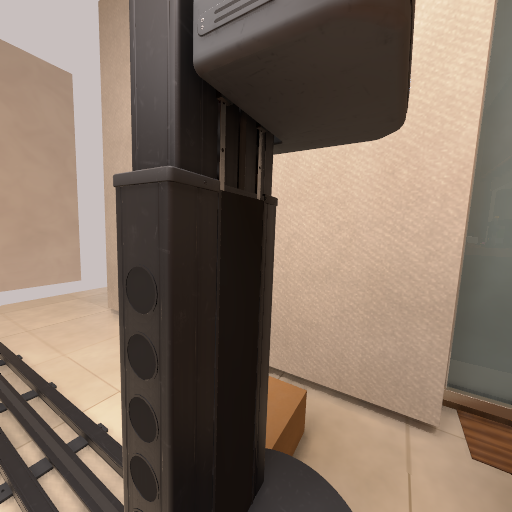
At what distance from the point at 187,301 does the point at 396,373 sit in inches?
42.27

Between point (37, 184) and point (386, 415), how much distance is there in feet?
13.255

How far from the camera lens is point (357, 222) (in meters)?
1.037

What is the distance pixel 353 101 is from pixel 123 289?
1.254 ft

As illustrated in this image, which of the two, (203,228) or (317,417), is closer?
(203,228)

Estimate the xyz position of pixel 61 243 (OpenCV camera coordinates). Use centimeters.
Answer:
(-256.8, -16.5, 316.4)

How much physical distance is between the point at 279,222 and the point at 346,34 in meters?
1.026

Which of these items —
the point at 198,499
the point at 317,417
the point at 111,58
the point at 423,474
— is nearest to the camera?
the point at 198,499

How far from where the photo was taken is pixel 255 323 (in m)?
0.436

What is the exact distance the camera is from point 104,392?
115.5cm

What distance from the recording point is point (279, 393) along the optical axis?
36.52 inches

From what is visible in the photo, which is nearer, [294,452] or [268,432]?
[268,432]

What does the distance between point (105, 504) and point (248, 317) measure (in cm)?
76.0

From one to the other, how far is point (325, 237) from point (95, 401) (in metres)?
1.296

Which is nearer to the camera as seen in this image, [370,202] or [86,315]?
[370,202]

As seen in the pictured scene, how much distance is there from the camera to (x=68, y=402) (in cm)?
103.1

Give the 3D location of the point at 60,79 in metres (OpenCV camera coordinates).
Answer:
(-2.453, -2.214, 3.006)

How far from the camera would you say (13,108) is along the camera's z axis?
2.675m

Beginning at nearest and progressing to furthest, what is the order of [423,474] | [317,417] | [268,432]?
[268,432], [423,474], [317,417]

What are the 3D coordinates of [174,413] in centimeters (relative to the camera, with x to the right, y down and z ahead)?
(-9.7, 18.8, 28.6)

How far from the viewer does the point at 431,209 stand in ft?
2.958

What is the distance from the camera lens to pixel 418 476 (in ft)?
2.651

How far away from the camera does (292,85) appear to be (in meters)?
0.276
